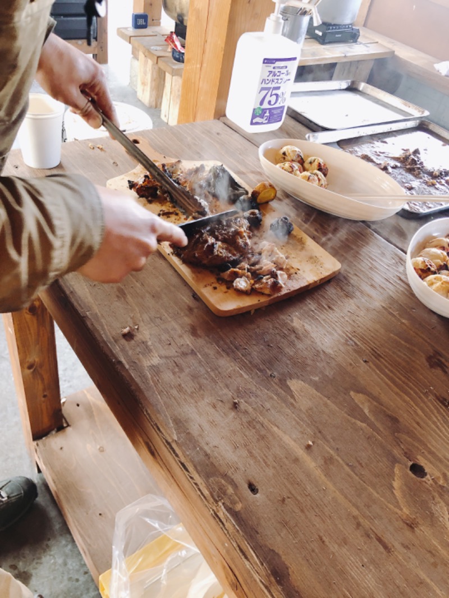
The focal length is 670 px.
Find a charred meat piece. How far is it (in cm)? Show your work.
Position in the image: (237, 254)
Opposite edges: (193, 236), (287, 275)
Size in the image = √((287 − 193)² + (275 − 236)²) = 102 px
True size ≈ 14.0 cm
Depth = focal length × true size / size in the image = 670 × 14.0 / 102 = 92.0 cm
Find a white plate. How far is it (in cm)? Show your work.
Position in the image: (338, 181)
Opposite edges: (259, 155), (402, 205)
Size in the image = √((402 − 259)² + (205 − 155)²) = 151 px
True size ≈ 25.1 cm
Depth = focal length × true size / size in the image = 670 × 25.1 / 151 = 111.4 cm
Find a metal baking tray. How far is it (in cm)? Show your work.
Position in the image: (347, 105)
Opposite edges: (288, 102), (428, 112)
Size in the image = √((428 − 288)² + (112 − 102)²) = 140 px
True size ≈ 30.9 cm
Depth = focal length × true size / size in the image = 670 × 30.9 / 140 = 147.9 cm
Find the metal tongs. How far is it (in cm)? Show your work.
Position in the image: (152, 166)
Opposite edges: (87, 99), (200, 212)
Size in the image = √((200 − 87)² + (212 − 99)²) = 160 px
True size ≈ 22.6 cm
Depth = focal length × true size / size in the image = 670 × 22.6 / 160 = 94.6 cm
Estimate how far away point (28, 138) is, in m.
0.98
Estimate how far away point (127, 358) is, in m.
0.80
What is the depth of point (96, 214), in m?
0.74
